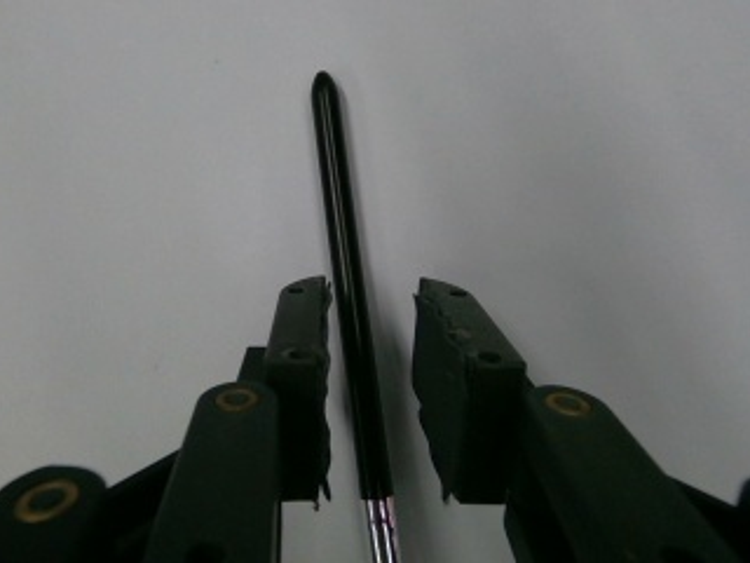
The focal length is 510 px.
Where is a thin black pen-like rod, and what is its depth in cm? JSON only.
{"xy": [341, 214], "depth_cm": 12.5}
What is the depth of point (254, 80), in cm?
13.4
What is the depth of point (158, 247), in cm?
12.9
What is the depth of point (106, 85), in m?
0.14
